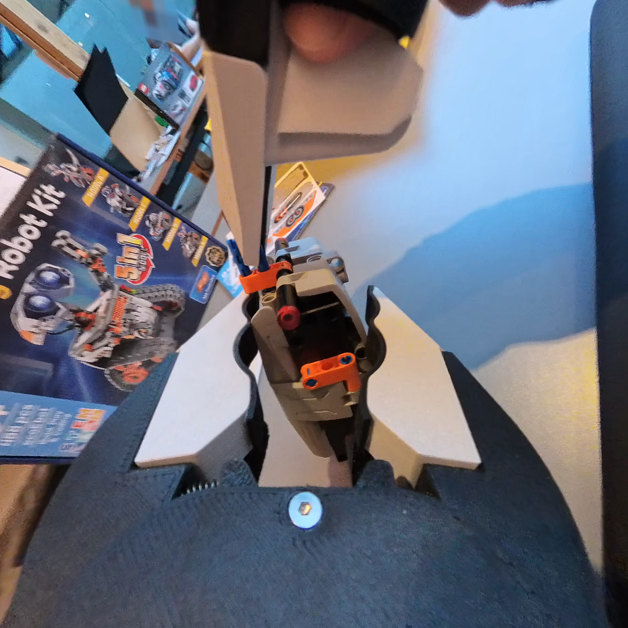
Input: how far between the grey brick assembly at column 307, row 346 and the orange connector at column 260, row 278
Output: 3.5 cm
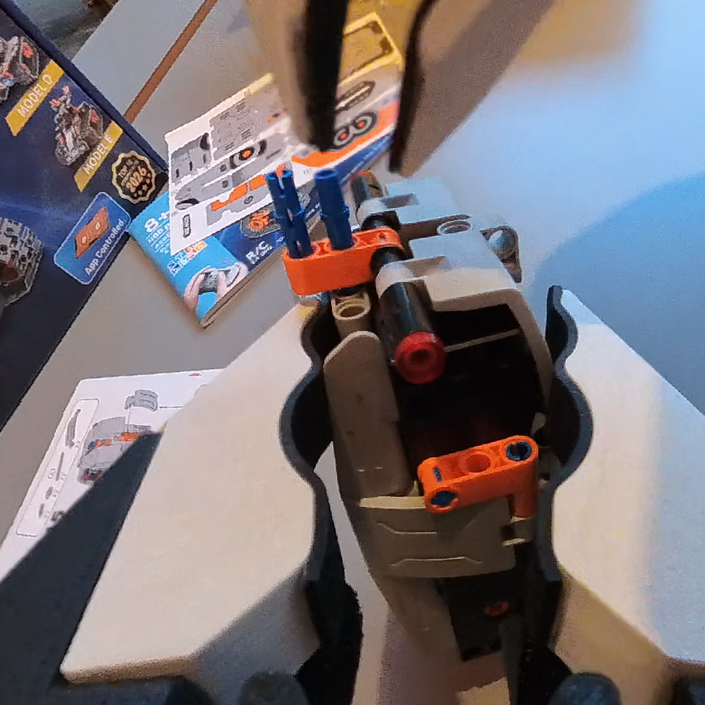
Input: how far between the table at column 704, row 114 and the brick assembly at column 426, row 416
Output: 21.5 cm
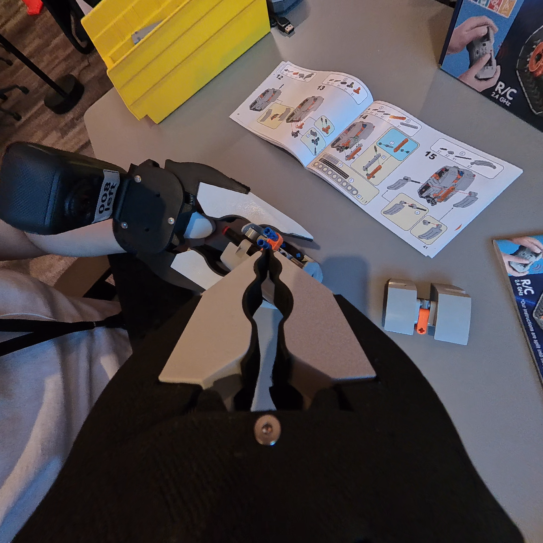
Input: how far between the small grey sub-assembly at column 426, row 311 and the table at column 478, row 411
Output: 8.7 cm
